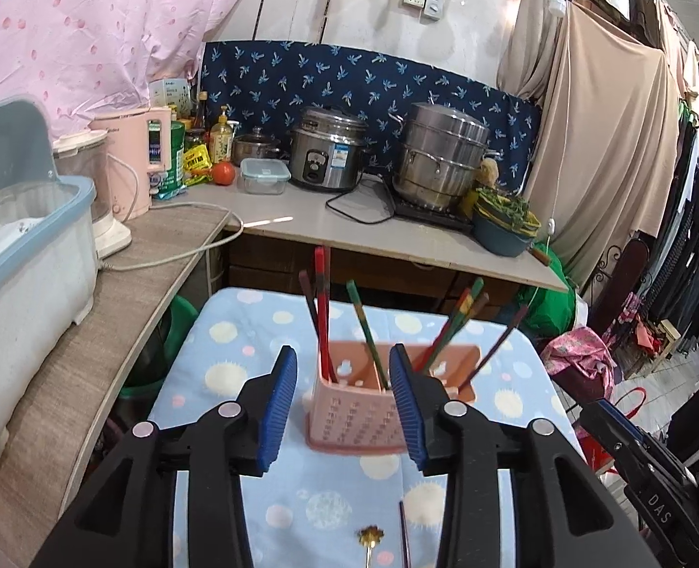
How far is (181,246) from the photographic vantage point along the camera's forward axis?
0.502 metres

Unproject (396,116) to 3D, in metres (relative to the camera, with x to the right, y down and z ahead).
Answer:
(0.190, -0.657, 1.043)

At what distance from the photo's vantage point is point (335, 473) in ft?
1.017

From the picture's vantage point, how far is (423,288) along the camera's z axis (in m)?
0.939

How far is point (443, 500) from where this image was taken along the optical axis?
292mm

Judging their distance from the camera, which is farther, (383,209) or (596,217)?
(596,217)

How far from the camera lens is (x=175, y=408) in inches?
12.76

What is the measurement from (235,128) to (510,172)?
1.173 meters

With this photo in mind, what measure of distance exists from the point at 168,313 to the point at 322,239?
42.6 centimetres

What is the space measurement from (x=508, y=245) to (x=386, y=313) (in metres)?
0.529

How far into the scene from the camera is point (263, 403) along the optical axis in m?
0.083

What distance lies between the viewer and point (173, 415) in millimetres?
316

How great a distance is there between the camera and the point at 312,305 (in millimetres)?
266

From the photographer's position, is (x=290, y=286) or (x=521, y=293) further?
(x=521, y=293)

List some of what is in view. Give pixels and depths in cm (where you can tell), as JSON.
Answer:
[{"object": "spotted table", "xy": [224, 348], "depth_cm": 43.0}, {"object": "pink utensil basket", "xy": [366, 409], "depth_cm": 27.5}, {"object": "gold spoon", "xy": [369, 543]}]

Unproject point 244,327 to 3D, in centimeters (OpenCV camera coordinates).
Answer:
(-17.3, 7.2, 47.6)

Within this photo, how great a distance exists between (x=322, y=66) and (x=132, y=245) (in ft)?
3.046

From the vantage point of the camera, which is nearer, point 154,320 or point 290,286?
point 154,320
